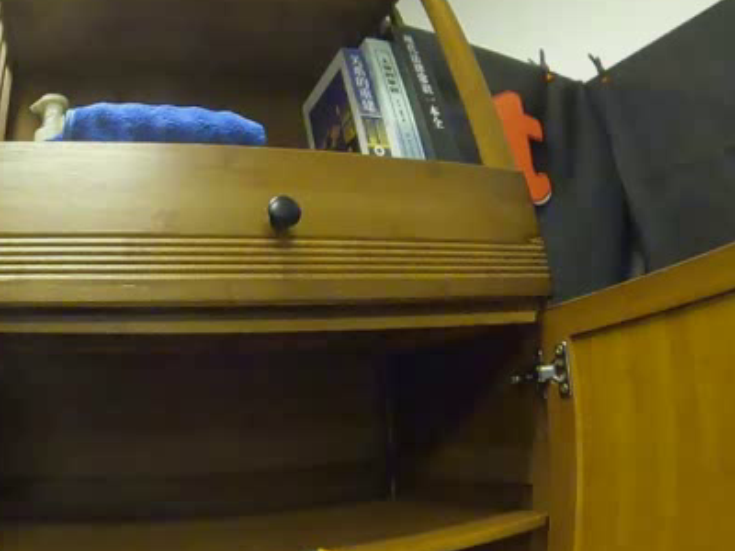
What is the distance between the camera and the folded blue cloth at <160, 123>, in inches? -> 17.7in
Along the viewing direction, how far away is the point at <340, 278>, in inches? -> 17.6in
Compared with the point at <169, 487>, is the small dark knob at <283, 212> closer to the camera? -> yes
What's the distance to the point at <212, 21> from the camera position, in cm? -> 73.3cm
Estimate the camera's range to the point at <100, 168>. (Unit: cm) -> 39.2cm
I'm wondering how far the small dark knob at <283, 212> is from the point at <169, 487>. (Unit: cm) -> 45.9cm
